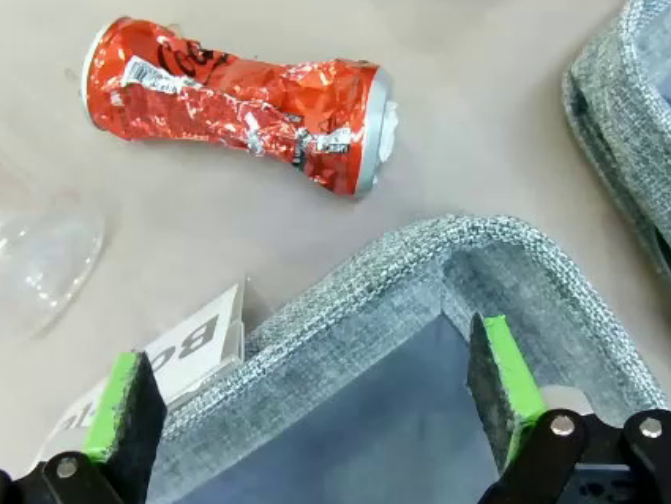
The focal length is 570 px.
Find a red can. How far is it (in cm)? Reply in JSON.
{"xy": [322, 117], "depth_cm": 20.5}
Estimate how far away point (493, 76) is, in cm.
24.4
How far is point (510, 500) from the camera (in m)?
0.07
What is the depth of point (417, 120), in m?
0.25
